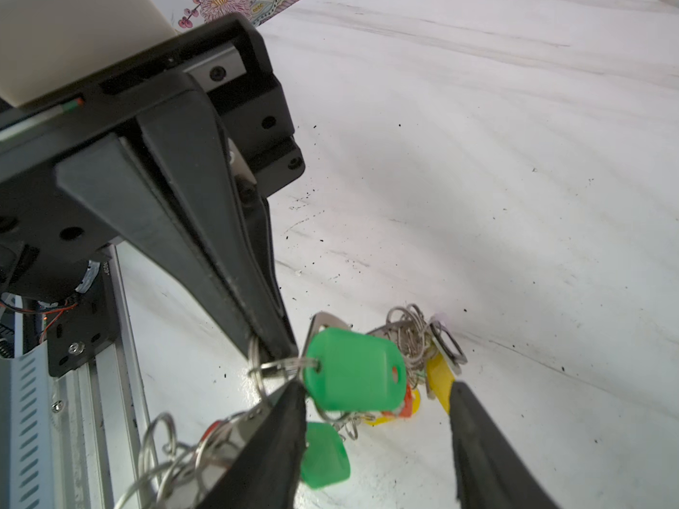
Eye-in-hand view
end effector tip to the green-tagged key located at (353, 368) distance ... 12 mm.
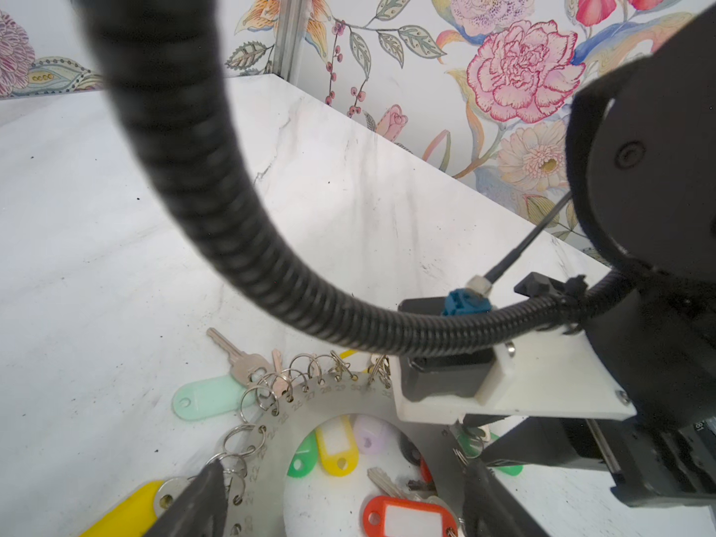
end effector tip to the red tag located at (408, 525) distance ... 112 mm.
